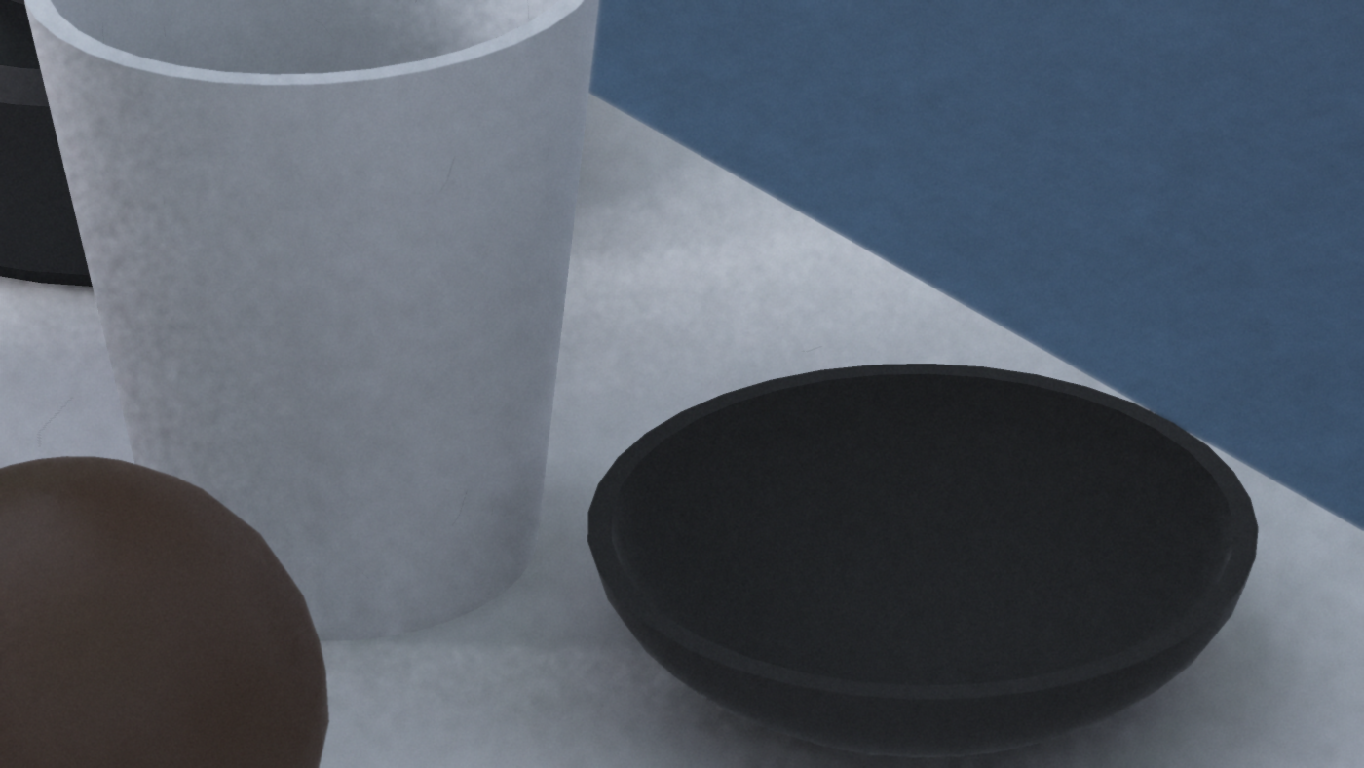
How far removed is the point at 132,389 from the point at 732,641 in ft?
0.271

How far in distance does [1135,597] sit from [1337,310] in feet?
5.295

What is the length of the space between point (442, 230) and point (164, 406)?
46mm

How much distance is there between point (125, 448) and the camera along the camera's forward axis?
606 mm

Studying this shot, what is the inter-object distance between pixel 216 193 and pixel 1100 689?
0.120 metres

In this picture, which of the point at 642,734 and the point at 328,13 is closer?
the point at 642,734

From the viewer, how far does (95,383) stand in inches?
24.53

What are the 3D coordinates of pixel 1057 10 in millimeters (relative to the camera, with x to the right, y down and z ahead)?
(213, -212, 2477)

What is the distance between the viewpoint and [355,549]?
552mm

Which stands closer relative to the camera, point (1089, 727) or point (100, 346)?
point (1089, 727)

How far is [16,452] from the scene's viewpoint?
0.605 meters

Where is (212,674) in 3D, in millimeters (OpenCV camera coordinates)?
(-51, 31, 472)

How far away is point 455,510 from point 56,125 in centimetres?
7.0

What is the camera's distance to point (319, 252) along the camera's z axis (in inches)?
20.68

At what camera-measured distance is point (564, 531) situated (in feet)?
1.916

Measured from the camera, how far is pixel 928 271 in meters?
2.190

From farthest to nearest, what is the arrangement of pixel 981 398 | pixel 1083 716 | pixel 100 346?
pixel 100 346 → pixel 981 398 → pixel 1083 716

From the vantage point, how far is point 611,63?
2.421 metres

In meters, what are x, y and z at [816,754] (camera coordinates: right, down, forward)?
(0.017, 0.045, 0.535)

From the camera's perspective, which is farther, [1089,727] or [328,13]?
[328,13]

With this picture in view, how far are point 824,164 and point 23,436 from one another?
5.595 ft

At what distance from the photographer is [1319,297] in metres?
2.158

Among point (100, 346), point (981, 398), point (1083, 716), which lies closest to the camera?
point (1083, 716)
